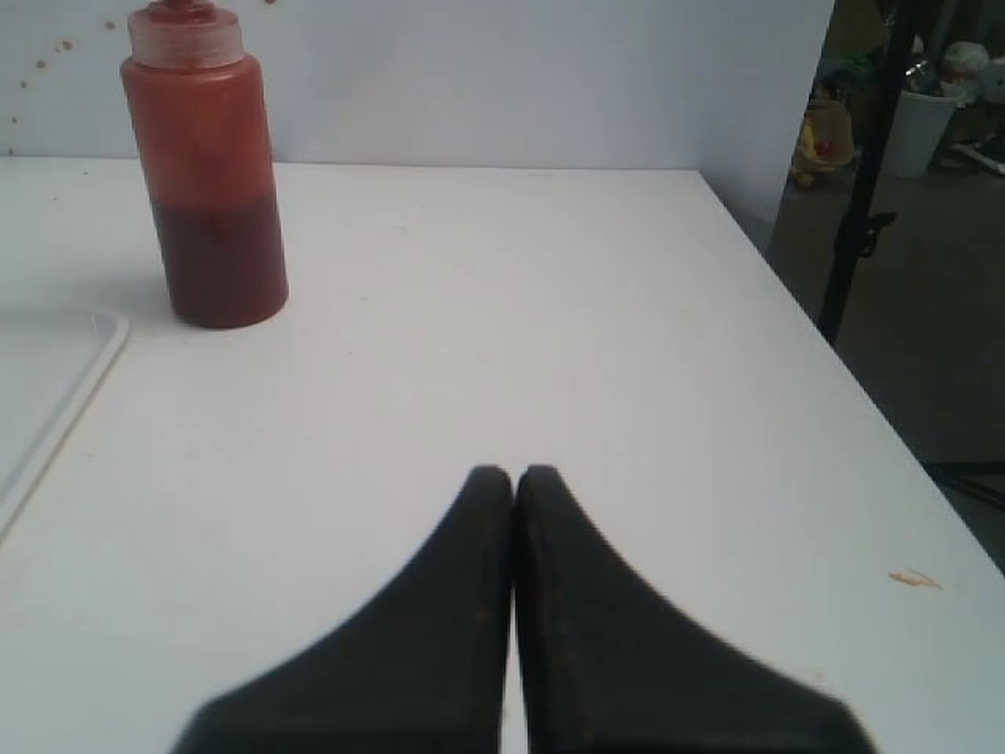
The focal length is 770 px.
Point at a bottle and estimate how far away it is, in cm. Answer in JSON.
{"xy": [190, 79], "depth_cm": 39.9}
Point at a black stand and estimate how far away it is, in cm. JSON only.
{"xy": [856, 239], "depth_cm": 80.5}
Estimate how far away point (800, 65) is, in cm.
68.2
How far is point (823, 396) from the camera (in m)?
0.451
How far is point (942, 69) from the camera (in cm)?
300.7
